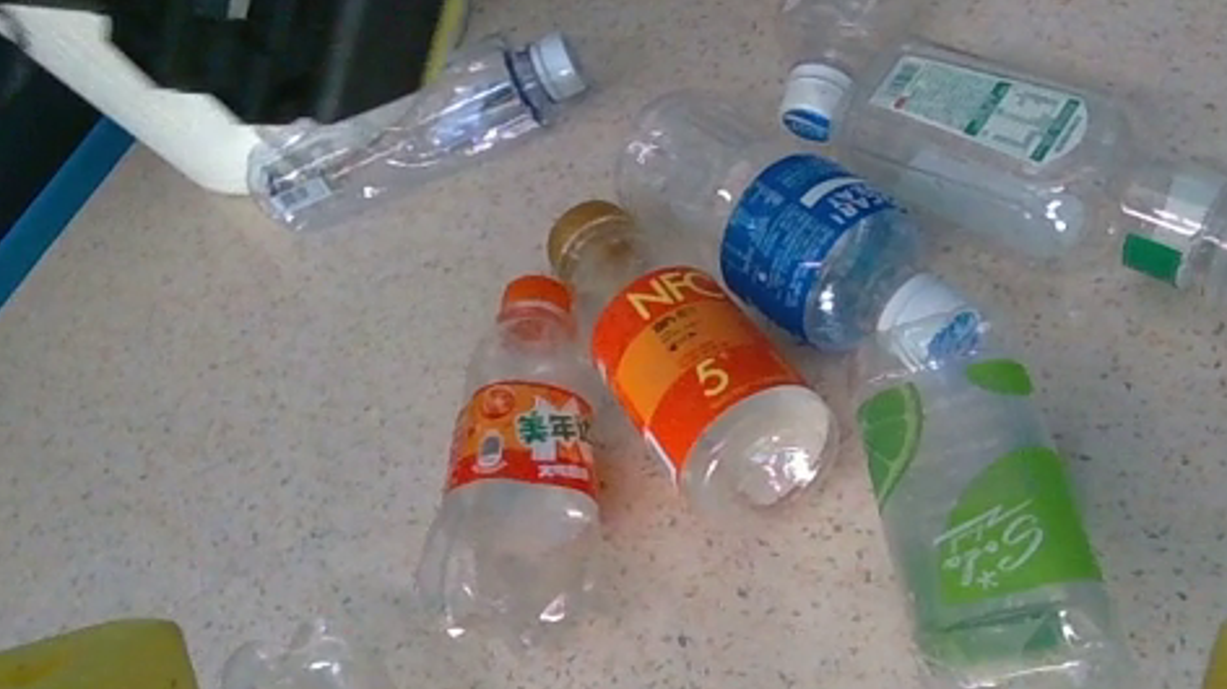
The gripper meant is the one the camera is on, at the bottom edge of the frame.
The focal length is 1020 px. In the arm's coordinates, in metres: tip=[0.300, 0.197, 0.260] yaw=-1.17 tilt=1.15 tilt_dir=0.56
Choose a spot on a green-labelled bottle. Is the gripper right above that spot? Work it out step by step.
Green-labelled bottle: at (989, 555)
Going straight down, the gripper lands: below the picture
Gap right in the picture ~ 0.019 m
Gap up in the picture ~ 0.084 m
Picture right, in the arm's axes = (cos(yaw), sin(yaw)) = (cos(-1.17), sin(-1.17)) = (0.390, -0.921)
Picture up, in the arm's axes = (-sin(yaw), cos(yaw)) = (0.921, 0.390)
Move = gap right * picture right + gap up * picture up = 0.019 * (0.390, -0.921) + 0.084 * (0.921, 0.390) = (0.085, 0.015) m
Target = tip + move = (0.300, 0.197) + (0.085, 0.015) = (0.385, 0.212) m
Distance to move = sqrt(0.085**2 + 0.015**2) = 0.086 m
Lined up (within 0.02 m)? 0.086 >= 0.02, so no
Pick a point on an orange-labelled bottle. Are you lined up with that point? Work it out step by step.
Orange-labelled bottle: at (690, 373)
Going straight down, the gripper lands: below the picture
Gap right in the picture ~ -0.065 m
Gap up in the picture ~ 0.159 m
Picture right, in the arm's axes = (cos(yaw), sin(yaw)) = (cos(-1.17), sin(-1.17)) = (0.390, -0.921)
Picture up, in the arm's axes = (-sin(yaw), cos(yaw)) = (0.921, 0.390)
Move = gap right * picture right + gap up * picture up = -0.065 * (0.390, -0.921) + 0.159 * (0.921, 0.390) = (0.121, 0.122) m
Target = tip + move = (0.300, 0.197) + (0.121, 0.122) = (0.421, 0.319) m
Distance to move = sqrt(0.121**2 + 0.122**2) = 0.172 m
Lined up (within 0.02 m)? 0.172 >= 0.02, so no
